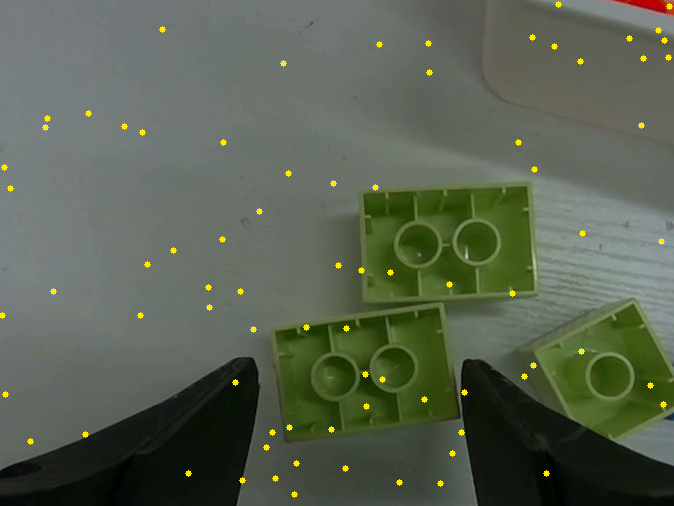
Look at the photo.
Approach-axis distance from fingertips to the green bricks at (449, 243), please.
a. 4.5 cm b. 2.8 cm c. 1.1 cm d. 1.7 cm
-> b
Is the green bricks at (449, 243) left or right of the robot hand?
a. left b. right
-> b
